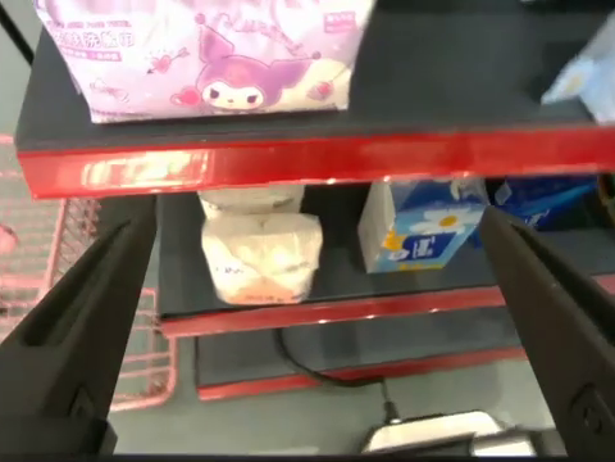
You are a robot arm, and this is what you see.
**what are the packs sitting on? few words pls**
dark shelves with red edges

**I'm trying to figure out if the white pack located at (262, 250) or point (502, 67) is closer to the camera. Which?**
Point (502, 67)

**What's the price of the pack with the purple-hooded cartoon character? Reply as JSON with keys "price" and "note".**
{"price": null, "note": "can't tell the price from the photo"}

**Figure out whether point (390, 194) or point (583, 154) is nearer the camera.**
Point (583, 154)

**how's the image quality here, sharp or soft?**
It's fairly soft and blurry, with bright, washed-out areas.

